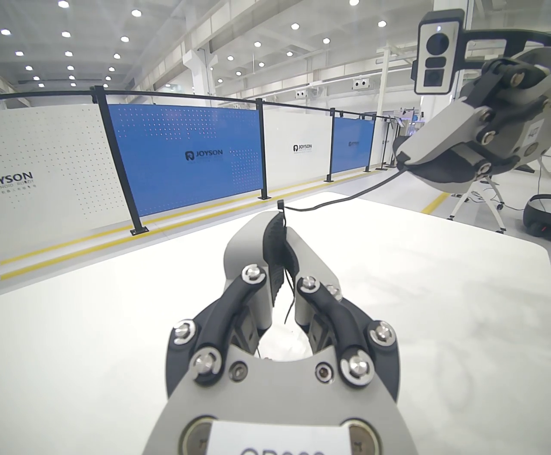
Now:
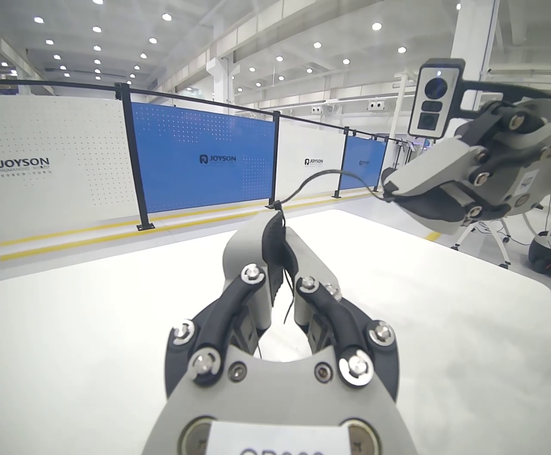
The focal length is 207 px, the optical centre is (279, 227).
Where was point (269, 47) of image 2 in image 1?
[245, 33]
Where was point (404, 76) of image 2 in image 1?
[386, 50]
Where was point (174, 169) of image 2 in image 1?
[161, 169]
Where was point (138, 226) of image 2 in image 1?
[132, 231]
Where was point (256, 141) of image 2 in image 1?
[241, 131]
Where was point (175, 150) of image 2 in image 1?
[159, 149]
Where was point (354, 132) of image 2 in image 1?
[341, 112]
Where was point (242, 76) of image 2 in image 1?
[220, 67]
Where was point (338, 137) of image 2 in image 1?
[325, 120]
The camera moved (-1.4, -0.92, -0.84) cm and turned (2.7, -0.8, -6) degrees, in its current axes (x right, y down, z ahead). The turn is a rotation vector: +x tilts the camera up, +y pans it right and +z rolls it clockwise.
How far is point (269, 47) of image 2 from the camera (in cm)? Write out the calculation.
Same point in image 1: (245, 33)
Lens distortion: too large to triangulate
Depth by eye ~ 488.2 cm
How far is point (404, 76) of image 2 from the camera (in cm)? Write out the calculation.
Same point in image 1: (386, 50)
Lens distortion: too large to triangulate
Depth by eye ~ 421.8 cm
